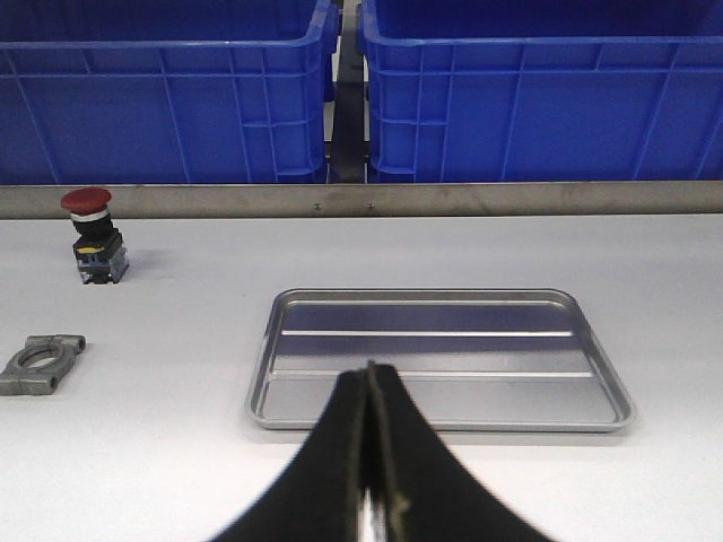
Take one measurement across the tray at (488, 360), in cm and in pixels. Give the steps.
Real size ≈ 23.8 cm
Opposite edges: (260, 358), (608, 361)
Size in pixels = √((608 - 260)² + (361 - 358)²) = 348 px
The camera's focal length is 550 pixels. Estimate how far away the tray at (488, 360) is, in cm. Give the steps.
Depth = focal length × real size / size in pixels = 550 × 23.8 / 348 = 37.6 cm
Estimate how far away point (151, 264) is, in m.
0.514
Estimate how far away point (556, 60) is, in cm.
51.1
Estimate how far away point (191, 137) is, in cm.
56.4
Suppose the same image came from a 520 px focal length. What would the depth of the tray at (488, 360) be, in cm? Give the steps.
Depth = focal length × real size / size in pixels = 520 × 23.8 / 348 = 35.6 cm
